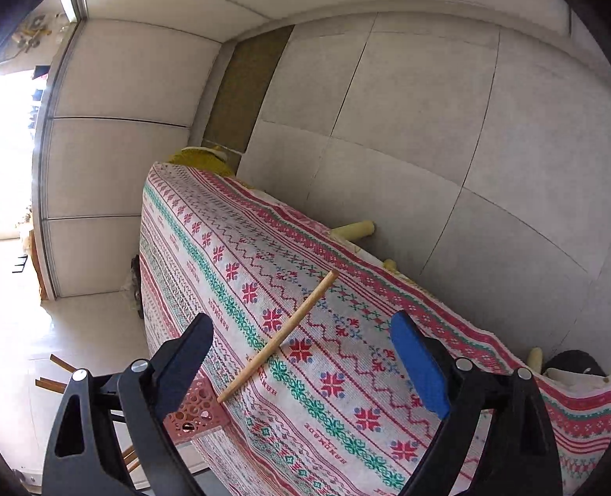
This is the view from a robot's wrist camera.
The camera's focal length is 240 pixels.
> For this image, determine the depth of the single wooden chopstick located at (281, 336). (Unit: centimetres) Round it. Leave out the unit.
14
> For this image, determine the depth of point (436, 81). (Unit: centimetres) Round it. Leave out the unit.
31
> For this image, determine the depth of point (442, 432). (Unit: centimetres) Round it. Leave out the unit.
4
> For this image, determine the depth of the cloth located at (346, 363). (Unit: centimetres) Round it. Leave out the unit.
12
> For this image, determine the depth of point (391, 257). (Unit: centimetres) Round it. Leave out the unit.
42
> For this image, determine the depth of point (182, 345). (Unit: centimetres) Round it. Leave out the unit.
8
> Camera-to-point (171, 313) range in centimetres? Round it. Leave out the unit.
33
